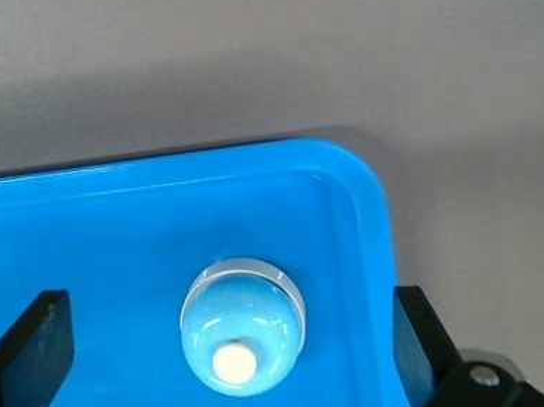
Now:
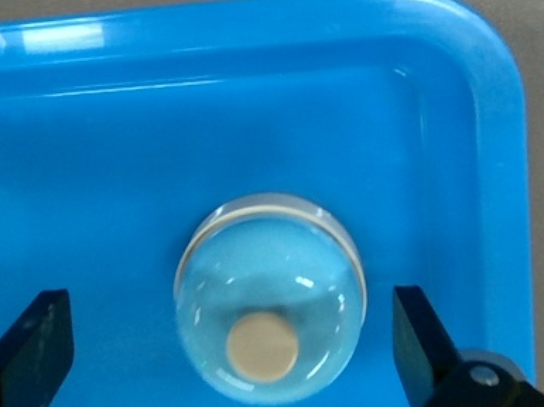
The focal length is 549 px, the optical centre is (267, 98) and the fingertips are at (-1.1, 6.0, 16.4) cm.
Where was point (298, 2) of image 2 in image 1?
[243, 151]
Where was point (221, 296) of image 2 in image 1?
[208, 330]
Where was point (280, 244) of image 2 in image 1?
[245, 296]
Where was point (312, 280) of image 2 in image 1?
[265, 318]
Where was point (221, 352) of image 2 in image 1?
[210, 366]
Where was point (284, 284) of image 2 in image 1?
[248, 322]
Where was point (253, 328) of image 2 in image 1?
[229, 350]
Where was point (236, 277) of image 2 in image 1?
[218, 318]
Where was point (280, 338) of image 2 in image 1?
[246, 356]
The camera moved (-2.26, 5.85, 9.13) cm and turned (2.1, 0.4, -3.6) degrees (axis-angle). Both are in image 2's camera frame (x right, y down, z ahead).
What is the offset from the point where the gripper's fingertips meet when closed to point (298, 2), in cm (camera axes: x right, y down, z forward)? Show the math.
Same point in image 1: (243, 151)
Lens distortion: small
Corrected for the turn = (243, 151) rotated by (-2.1, -0.4, 3.6) degrees = (235, 170)
Shift in y = 170 - 2 = 168 px
Pixels from centre = 170 - 98 = 72 px
Depth = (focal length * move down - pixels from centre * move ahead) / shift = (549 * 5.85 - 72 * 9.13) / 168 = (3211.65 - 657.36) / 168 = 2554.29 / 168 = 15.2 cm
Right of the camera = (x - centre x) * depth / focal length = (298 - 267) * 15.2 / 549 = 0.9 cm
Down from the camera = (y - centre y) * depth / focal length = (2 - 98) * 15.2 / 549 = -2.7 cm
Offset = (right, down, depth) - fingertips = (0.9, -2.7, 15.2) - (-1.1, 6.0, 16.4) = (2.0, -8.7, -1.2) cm
Between the fingers? no
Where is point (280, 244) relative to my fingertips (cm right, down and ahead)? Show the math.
Same point in image 1: (245, 296)
Lens distortion: small
Corrected for the turn = (245, 296) rotated by (-2.1, -0.4, 3.6) degrees = (228, 317)
Shift in y = 317 - 244 = 73 px
Pixels from centre = 317 - 98 = 219 px
Depth = (focal length * move down - pixels from centre * move ahead) / shift = (549 * 5.85 - 219 * 9.13) / 73 = (3211.65 - 1999.47) / 73 = 1212.18 / 73 = 16.6 cm
Right of the camera = (x - centre x) * depth / focal length = (280 - 267) * 16.6 / 549 = 0.4 cm
Down from the camera = (y - centre y) * depth / focal length = (244 - 98) * 16.6 / 549 = 4.4 cm
Offset = (right, down, depth) - fingertips = (0.4, 4.4, 16.6) - (-1.1, 6.0, 16.4) = (1.5, -1.6, 0.2) cm
Between the fingers? maybe
